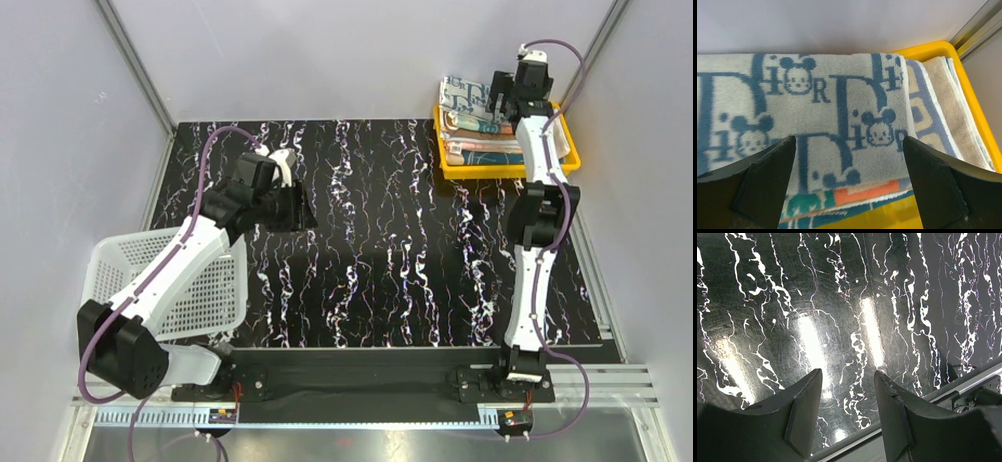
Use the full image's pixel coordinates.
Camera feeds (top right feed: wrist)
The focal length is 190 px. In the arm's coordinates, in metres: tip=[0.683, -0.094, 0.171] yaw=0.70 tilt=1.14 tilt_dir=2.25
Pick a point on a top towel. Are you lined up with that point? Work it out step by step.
Top towel: pixel (830, 104)
Where the gripper would land if it went straight down: (848, 145)
Error right in the image: about -0.018 m
Error up in the image: about 0.041 m
Image right, in the arm's axes = (cos(yaw), sin(yaw)) = (cos(0.70), sin(0.70)) = (0.765, 0.644)
Image up, in the arm's axes = (-sin(yaw), cos(yaw)) = (-0.644, 0.765)
Move = error right * image right + error up * image up = -0.018 * (0.765, 0.644) + 0.041 * (-0.644, 0.765) = (-0.040, 0.020) m
Target = tip + move = (0.683, -0.094) + (-0.040, 0.020) = (0.643, -0.074) m
Length of the move = sqrt((-0.040)^2 + 0.020^2) = 0.045 m
Lined up (within 0.02 m)? 0.045 >= 0.02, so no
